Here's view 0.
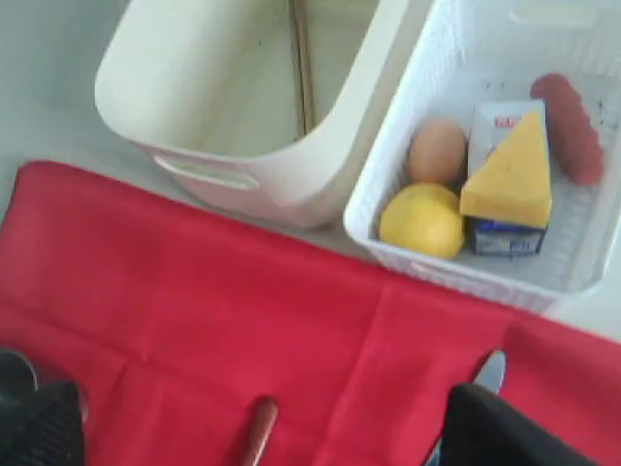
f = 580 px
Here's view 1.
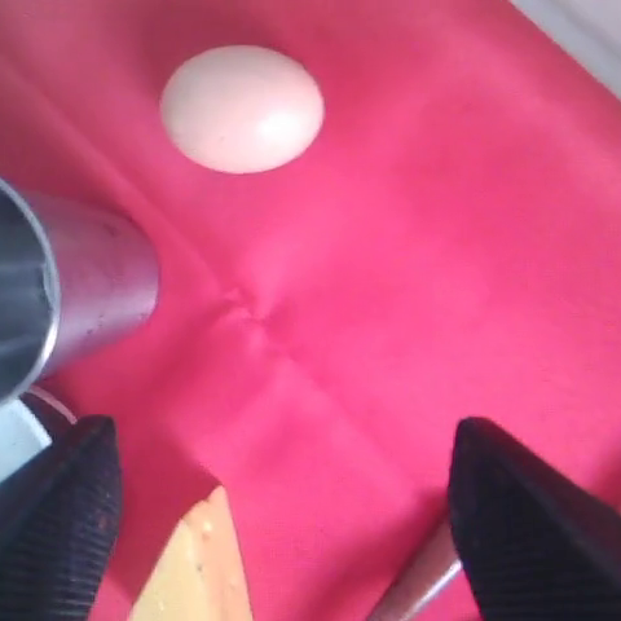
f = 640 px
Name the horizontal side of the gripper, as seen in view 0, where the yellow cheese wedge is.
right
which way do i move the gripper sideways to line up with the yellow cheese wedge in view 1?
left
